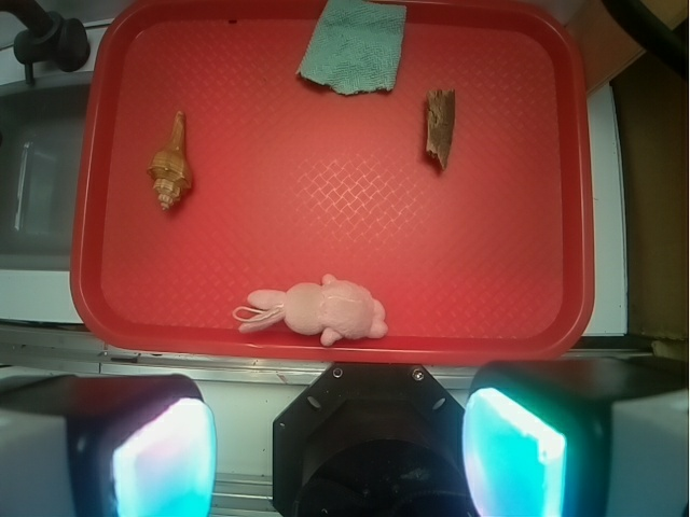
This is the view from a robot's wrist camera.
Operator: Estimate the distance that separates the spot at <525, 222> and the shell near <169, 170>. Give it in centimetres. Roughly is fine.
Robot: 29 centimetres
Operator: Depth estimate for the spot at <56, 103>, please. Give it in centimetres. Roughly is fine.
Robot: 31 centimetres
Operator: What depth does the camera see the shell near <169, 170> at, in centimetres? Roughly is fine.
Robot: 27 centimetres
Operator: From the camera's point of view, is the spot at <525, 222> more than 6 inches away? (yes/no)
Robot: Yes
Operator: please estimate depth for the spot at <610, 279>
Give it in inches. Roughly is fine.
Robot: 11 inches
